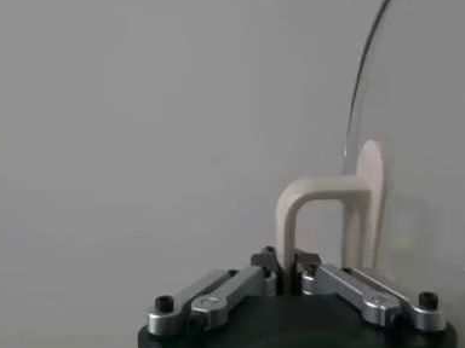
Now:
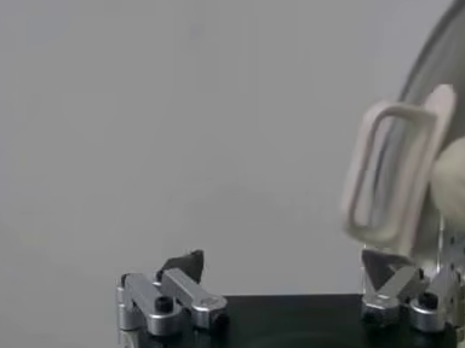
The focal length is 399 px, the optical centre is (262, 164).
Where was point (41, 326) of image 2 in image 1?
[163, 150]
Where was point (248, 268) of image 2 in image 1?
[345, 22]
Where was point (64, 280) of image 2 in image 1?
[167, 99]
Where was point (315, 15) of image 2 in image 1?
out of view
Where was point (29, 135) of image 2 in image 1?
out of view
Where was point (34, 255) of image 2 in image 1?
[132, 83]
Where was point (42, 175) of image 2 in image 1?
out of view
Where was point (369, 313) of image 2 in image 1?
on the gripper
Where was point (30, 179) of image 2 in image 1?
[101, 6]
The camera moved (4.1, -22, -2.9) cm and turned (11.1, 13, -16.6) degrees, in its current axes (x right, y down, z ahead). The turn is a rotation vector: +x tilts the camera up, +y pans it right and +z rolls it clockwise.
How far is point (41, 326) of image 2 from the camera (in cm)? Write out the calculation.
Match in image 1: (163, 150)
Lens distortion: small
Corrected for the turn = (163, 150) rotated by (-11.1, -13, 16.6) degrees = (57, 185)
Disparity in y = 185 - 326 = -141 px
Pixels from centre = 185 - 164 = 21 px
Depth = (focal length * move down - pixels from centre * move ahead) / disparity = (399 * (-22) - 21 * (-2.9)) / (-141) = (-8778 - (-60.9)) / (-141) = -8717.1 / (-141) = 61.8 cm
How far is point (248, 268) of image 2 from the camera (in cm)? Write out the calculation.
Match in image 1: (345, 22)
Lens distortion: small
Corrected for the turn = (345, 22) rotated by (-11.1, -13, 16.6) degrees = (276, 121)
Disparity in y = 121 - 268 = -147 px
Pixels from centre = 121 - 164 = -43 px
Depth = (focal length * move down - pixels from centre * move ahead) / disparity = (399 * (-22) - (-43) * (-2.9)) / (-147) = (-8778 - 124.7) / (-147) = -8902.7 / (-147) = 60.6 cm
